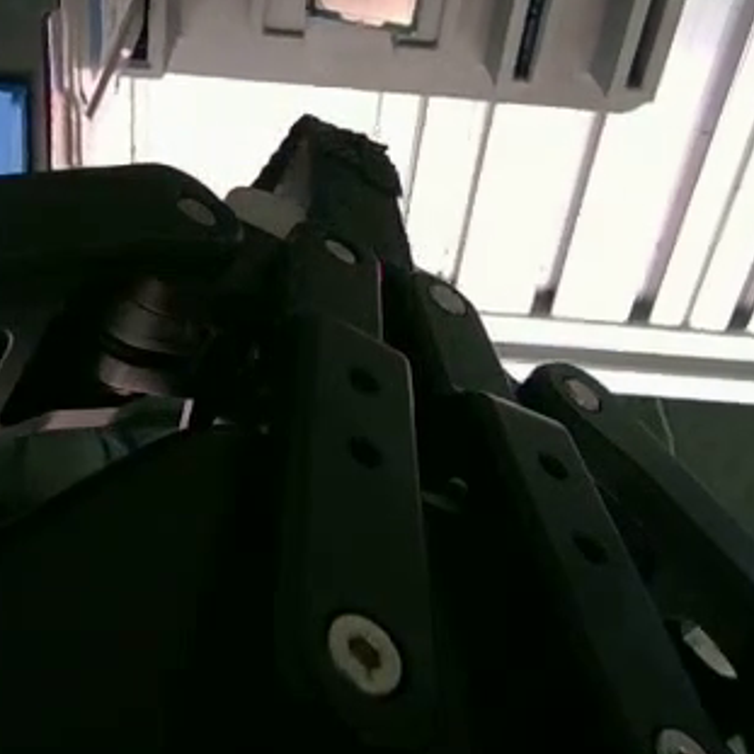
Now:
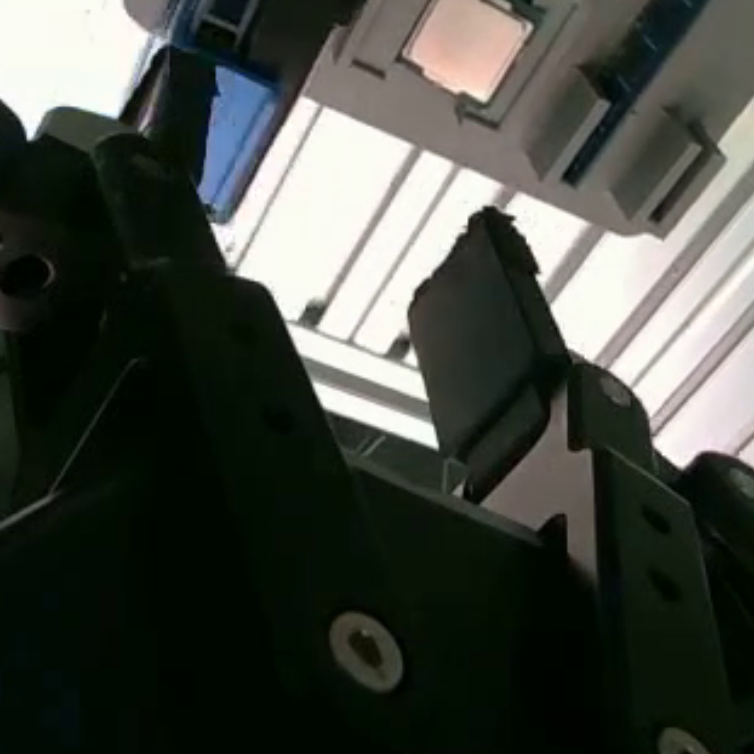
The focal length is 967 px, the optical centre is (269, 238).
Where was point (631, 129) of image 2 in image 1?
[574, 1]
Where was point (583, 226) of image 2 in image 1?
[589, 117]
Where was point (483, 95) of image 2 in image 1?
[406, 18]
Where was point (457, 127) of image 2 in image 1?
[397, 58]
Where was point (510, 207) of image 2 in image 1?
[497, 120]
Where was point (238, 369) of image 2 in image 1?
on the gripper
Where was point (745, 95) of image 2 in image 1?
out of view
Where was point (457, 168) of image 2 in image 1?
[425, 99]
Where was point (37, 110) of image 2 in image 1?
hidden
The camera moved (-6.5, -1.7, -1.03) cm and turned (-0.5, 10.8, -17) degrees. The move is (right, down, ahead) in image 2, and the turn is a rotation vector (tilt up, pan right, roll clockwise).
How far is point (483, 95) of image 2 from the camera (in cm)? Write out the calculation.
In image 1: (406, 18)
Lens distortion: small
With the camera's turn undone = (406, 18) rotated by (0.5, -10.8, 17) degrees = (284, 35)
Parallax in x = 284 - 483 = -199 px
Pixels from centre = 284 - 269 = 15 px
Depth = (focal length · move right - pixels from centre · move ahead) / parallax = (967 · (-6.5) - 15 · (-1.03)) / (-199) = (-6285.5 - (-15.45)) / (-199) = -6270.05 / (-199) = 31.5 cm
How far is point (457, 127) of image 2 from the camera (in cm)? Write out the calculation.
In image 1: (397, 58)
Lens distortion: small
With the camera's turn undone = (397, 58) rotated by (0.5, -10.8, 17) degrees = (264, 70)
Parallax in x = 264 - 457 = -193 px
Pixels from centre = 264 - 269 = -5 px
Depth = (focal length · move right - pixels from centre · move ahead) / parallax = (967 · (-6.5) - (-5) · (-1.03)) / (-193) = (-6285.5 - 5.15) / (-193) = -6290.65 / (-193) = 32.6 cm
